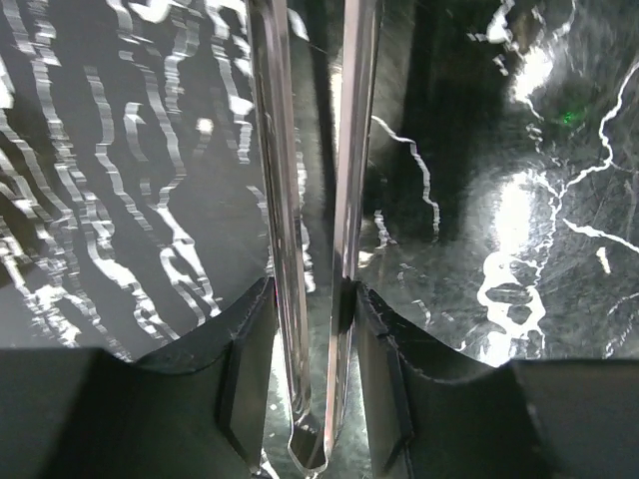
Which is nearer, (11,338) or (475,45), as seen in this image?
(475,45)

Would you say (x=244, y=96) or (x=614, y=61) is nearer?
(x=614, y=61)

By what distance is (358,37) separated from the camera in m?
0.125

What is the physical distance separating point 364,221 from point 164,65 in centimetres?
10.8

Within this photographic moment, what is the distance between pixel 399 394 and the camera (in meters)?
0.072

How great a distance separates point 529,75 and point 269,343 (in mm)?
121

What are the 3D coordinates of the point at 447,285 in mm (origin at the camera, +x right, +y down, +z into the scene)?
(55, 18, 168)

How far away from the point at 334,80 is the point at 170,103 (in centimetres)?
7.7

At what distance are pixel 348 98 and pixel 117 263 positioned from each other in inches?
7.03

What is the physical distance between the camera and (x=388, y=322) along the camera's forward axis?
10.3 cm

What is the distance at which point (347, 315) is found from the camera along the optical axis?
16.0 cm

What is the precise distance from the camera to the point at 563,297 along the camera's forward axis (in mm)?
153

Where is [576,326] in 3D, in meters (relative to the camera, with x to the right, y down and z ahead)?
(0.104, 0.034, 0.157)

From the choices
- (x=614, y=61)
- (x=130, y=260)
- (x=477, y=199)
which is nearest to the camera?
(x=614, y=61)

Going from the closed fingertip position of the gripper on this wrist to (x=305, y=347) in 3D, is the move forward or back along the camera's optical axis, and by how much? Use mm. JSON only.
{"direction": "forward", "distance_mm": 34}

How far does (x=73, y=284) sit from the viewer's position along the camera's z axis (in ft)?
0.849

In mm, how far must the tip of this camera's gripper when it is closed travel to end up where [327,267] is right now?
36

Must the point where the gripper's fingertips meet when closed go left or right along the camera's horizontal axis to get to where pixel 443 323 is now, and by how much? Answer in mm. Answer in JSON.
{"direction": "right", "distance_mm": 58}

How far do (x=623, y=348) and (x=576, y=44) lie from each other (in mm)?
118

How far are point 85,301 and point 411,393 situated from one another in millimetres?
267

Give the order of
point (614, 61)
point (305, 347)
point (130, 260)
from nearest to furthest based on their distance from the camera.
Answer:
1. point (614, 61)
2. point (305, 347)
3. point (130, 260)

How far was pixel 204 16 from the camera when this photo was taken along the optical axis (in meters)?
0.149

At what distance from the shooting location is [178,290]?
22.6 centimetres

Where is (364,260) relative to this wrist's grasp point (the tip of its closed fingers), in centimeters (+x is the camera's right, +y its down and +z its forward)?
(2.2, -1.1, 2.6)

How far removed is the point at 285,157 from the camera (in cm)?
14.9

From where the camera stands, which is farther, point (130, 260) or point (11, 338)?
point (11, 338)

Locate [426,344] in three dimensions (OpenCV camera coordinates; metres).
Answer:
(0.024, 0.023, 0.088)
